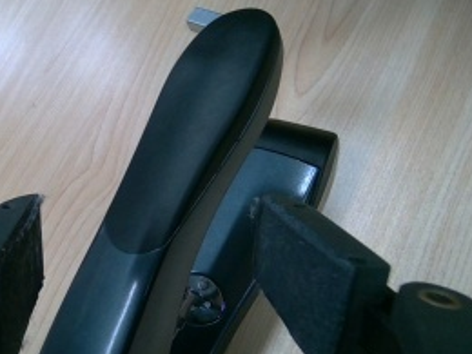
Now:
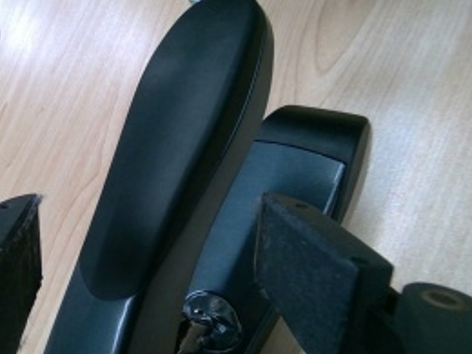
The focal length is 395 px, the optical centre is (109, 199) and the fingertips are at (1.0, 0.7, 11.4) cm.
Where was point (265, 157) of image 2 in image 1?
[252, 159]
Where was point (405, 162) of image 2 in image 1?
[365, 172]
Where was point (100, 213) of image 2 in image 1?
[124, 189]
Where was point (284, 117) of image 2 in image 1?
[269, 127]
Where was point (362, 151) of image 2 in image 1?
[331, 160]
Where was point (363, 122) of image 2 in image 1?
[334, 137]
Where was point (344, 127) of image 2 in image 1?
[318, 139]
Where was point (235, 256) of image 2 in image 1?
[221, 243]
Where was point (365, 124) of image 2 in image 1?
[335, 138]
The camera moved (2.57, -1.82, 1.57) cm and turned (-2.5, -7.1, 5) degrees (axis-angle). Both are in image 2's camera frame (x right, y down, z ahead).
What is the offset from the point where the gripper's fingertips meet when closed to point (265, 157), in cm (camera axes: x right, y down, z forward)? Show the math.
Match in image 1: (252, 159)
Lens distortion: small
Without the rotation = (252, 159) rotated by (2.5, 7.1, -5) degrees = (306, 123)
Disparity in x = 306 - 265 = 41 px
Pixels from centre = 306 - 109 = 197 px
Depth = (focal length × move right - pixels from centre × move ahead) / disparity = (395 × 2.57 - 197 × 1.57) / 41 = (1015.15 - 309.29) / 41 = 705.86 / 41 = 17.2 cm
Right of the camera = (x - centre x) × depth / focal length = (265 - 109) × 17.2 / 395 = 6.8 cm
Down from the camera = (y - centre y) × depth / focal length = (157 - 199) × 17.2 / 395 = -1.8 cm
Offset = (right, down, depth) - fingertips = (6.8, -1.8, 17.2) - (1.0, 0.7, 11.4) = (5.8, -2.5, 5.8) cm
If I closed now, would that point be between the fingertips? no
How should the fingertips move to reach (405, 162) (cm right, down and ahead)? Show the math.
Match in image 1: (365, 172)
Lens distortion: small
Without the rotation = (365, 172) rotated by (2.5, 7.1, -5) degrees = (438, 124)
Disparity in y = 124 - 162 = -38 px
Pixels from centre = 124 - 199 = -75 px
Depth = (focal length × move down - pixels from centre × move ahead) / disparity = (395 × (-1.82) - (-75) × 1.57) / (-38) = (-718.9 - (-117.75)) / (-38) = -601.15 / (-38) = 15.8 cm
Right of the camera ≈ 12.0 cm
Down from the camera ≈ -1.5 cm
Offset = (right, down, depth) - fingertips = (12.0, -1.5, 15.8) - (1.0, 0.7, 11.4) = (11.0, -2.2, 4.4) cm
If I closed now, would that point be between the fingertips? no
